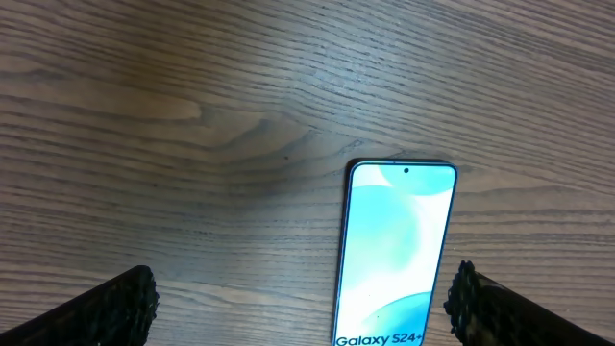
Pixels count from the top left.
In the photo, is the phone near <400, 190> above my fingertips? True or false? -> true
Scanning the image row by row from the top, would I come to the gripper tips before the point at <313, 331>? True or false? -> true
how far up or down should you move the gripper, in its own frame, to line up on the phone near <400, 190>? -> down: 2.9 centimetres
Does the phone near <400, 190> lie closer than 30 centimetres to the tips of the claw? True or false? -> true
